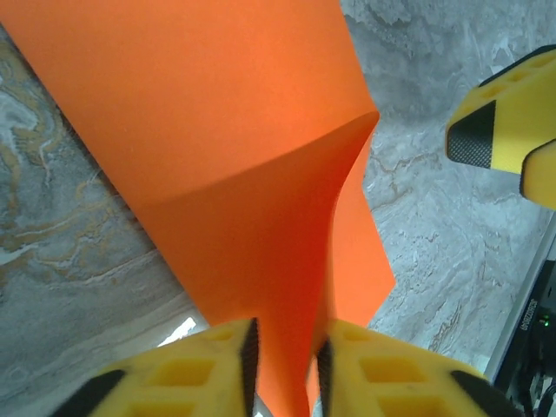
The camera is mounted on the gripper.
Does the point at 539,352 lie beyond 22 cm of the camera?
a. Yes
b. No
a

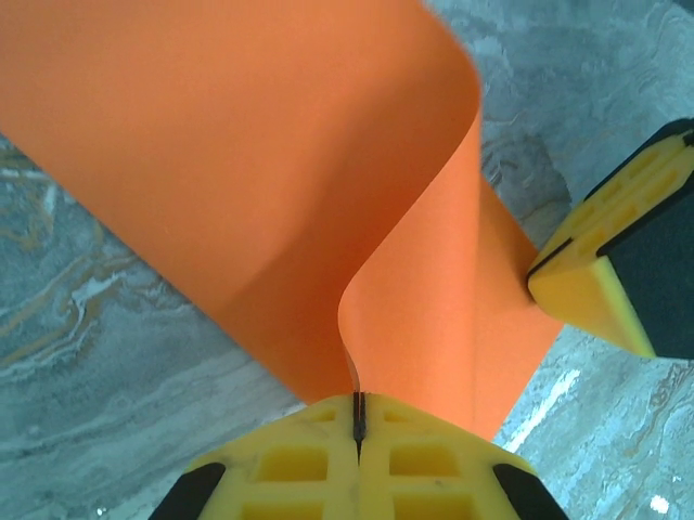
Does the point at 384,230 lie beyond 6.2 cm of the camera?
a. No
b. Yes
b

